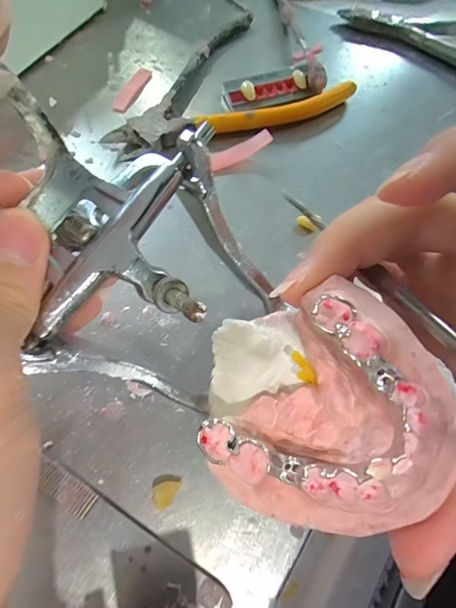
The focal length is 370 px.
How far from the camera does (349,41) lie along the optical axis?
25.4 centimetres

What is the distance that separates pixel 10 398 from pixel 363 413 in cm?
8.0

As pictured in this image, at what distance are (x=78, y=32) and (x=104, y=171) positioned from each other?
123 mm

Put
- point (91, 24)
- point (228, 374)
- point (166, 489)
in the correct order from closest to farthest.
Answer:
point (228, 374) < point (166, 489) < point (91, 24)

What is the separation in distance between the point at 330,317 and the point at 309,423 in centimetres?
2.9

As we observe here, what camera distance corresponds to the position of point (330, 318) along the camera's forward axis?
0.098 meters

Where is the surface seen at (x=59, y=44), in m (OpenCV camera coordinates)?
(-0.111, -0.170, 0.242)

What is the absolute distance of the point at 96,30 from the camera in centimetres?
25.2

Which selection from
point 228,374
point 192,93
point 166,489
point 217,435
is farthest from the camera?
point 192,93

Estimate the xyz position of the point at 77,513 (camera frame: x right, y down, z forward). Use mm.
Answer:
(-55, 77, 135)

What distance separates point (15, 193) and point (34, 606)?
0.138 metres

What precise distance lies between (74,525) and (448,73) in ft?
1.115

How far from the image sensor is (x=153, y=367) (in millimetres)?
161

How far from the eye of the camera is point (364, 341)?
0.091 metres

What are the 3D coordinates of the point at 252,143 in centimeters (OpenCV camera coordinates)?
(1.3, -8.8, 20.2)

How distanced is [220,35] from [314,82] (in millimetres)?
75

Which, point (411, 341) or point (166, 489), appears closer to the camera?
point (411, 341)

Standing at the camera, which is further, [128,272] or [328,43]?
[328,43]

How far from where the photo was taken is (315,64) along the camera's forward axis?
0.224 m

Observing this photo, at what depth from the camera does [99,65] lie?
238mm

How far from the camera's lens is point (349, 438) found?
0.091 metres

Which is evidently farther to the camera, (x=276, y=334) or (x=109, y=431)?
(x=109, y=431)

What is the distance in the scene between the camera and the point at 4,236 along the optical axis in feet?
0.333
